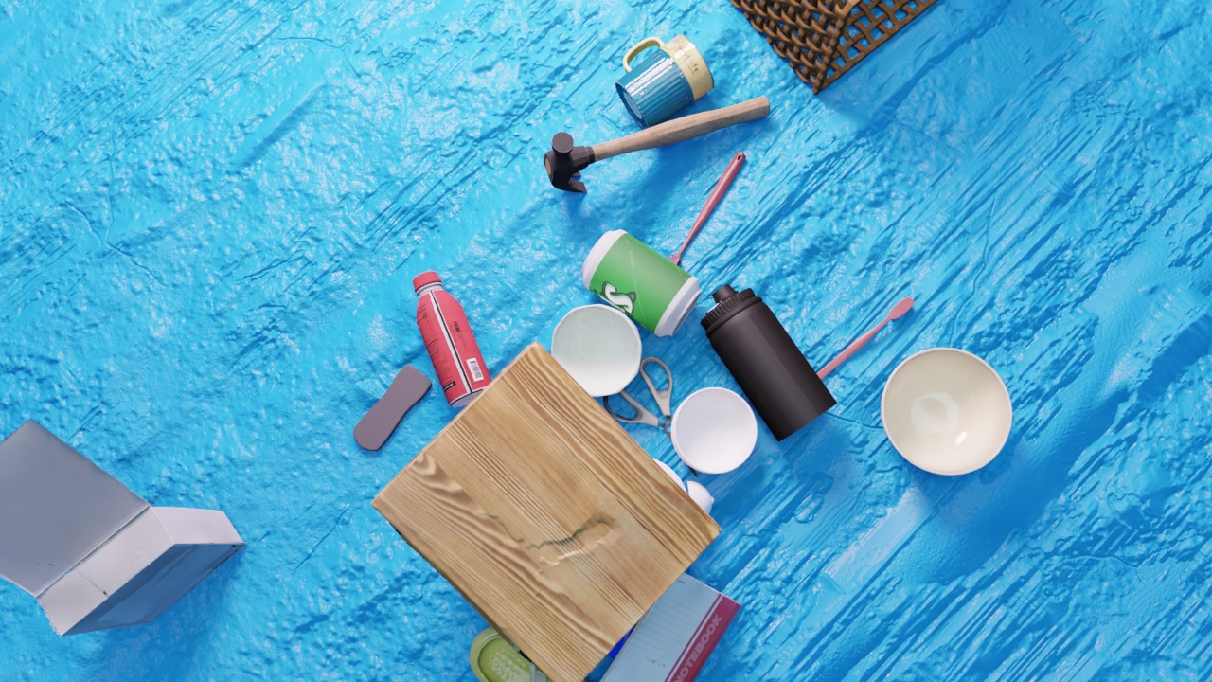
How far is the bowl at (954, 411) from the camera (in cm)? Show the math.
Edge pixels: (880, 411), (1012, 411)
Physical size across the view: about 16.1 cm
Size in pixels = 1012 - 880 = 132 px
Focal length: about 870 px
Distance from the camera = focal length * physical size / size in pixels = 870 * 16.1 / 132 = 106.1 cm
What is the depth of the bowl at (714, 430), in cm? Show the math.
Edge pixels: (670, 430), (758, 430)
Physical size across the view: about 10.9 cm
Size in pixels = 758 - 670 = 88 px
Distance from the camera = focal length * physical size / size in pixels = 870 * 10.9 / 88 = 107.8 cm
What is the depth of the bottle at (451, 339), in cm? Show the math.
Edge pixels: (422, 272), (471, 400)
Physical size across the view: about 17.7 cm
Size in pixels = sqrt((471 - 422)^2 + (400 - 272)^2) = 137 px
Distance from the camera = focal length * physical size / size in pixels = 870 * 17.7 / 137 = 112.4 cm
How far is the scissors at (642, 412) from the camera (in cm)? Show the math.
Edge pixels: (650, 356), (669, 438)
Physical size across the view: about 10.8 cm
Size in pixels = sqrt((669 - 650)^2 + (438 - 356)^2) = 84 px
Distance from the camera = focal length * physical size / size in pixels = 870 * 10.8 / 84 = 111.9 cm
